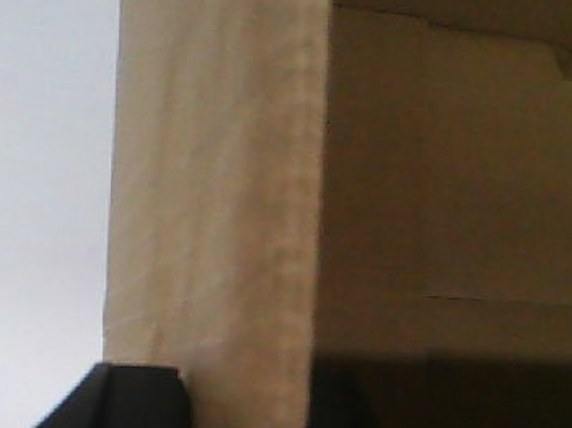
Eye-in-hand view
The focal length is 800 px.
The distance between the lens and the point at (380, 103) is 366 millimetres.
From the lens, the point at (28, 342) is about 403 millimetres away.
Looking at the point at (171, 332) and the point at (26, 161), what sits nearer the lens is the point at (171, 332).
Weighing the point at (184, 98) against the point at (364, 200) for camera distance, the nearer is the point at (184, 98).
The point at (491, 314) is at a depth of 366 millimetres.
